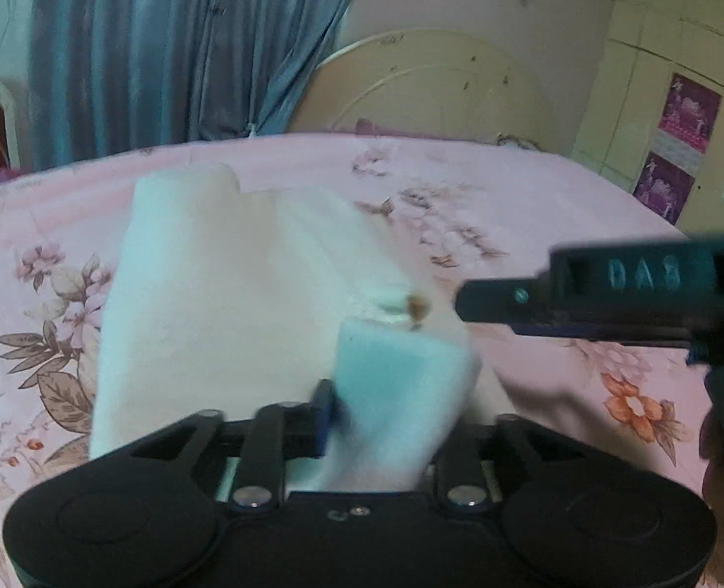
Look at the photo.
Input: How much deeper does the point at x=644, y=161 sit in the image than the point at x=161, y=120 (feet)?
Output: 2.0
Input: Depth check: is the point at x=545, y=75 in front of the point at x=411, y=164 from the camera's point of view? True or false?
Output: false
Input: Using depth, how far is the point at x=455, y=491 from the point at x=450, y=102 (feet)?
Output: 6.4
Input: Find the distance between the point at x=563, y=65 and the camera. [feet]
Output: 5.7
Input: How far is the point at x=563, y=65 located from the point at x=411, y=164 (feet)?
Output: 7.2
